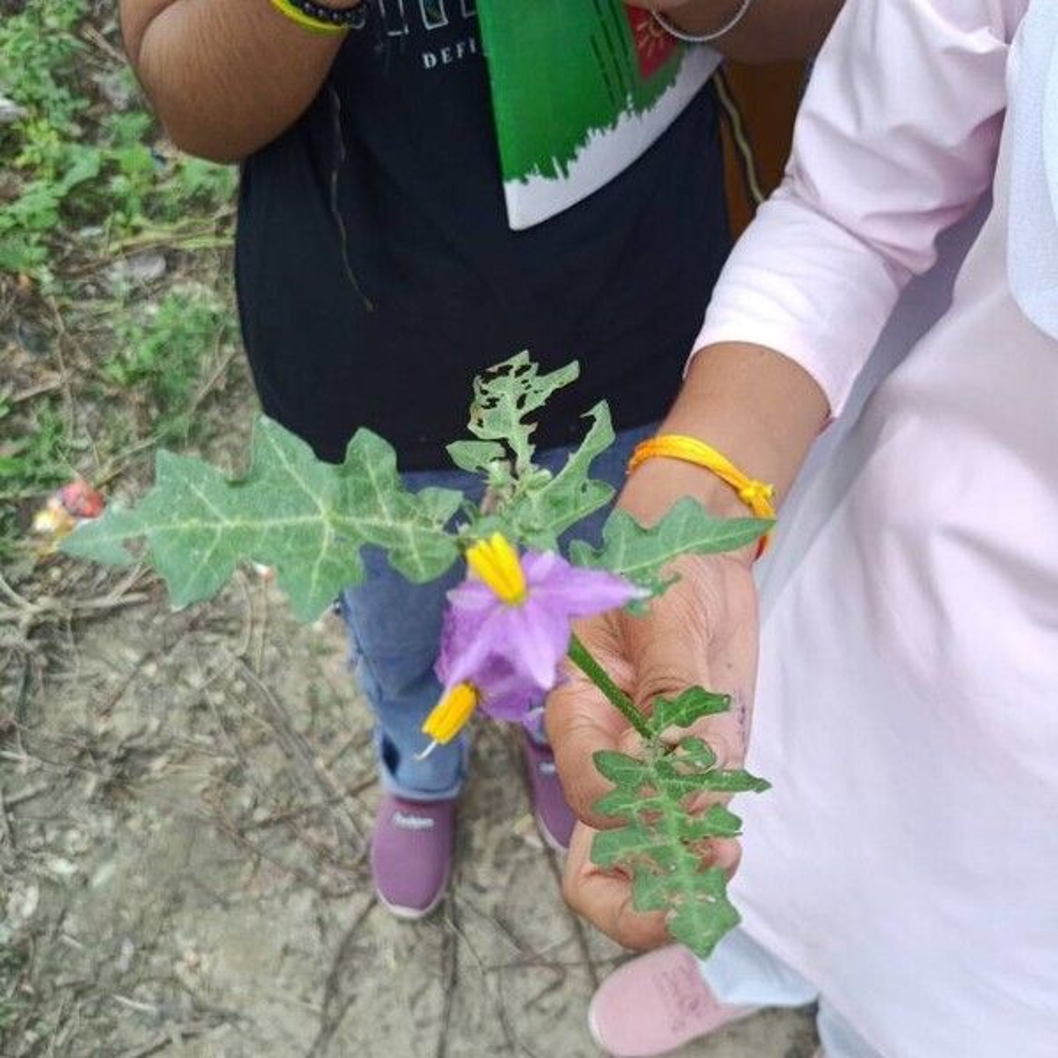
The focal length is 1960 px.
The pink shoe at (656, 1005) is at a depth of 1.86 metres.
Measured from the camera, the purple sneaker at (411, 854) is 1.95 metres away.
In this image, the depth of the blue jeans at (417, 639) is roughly 1.66 metres.
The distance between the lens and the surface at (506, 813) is 2.04 metres.
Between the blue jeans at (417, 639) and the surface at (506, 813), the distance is 0.43 metres.
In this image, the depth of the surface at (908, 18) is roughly 1.20 metres.
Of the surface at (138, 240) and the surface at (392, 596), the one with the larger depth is the surface at (138, 240).
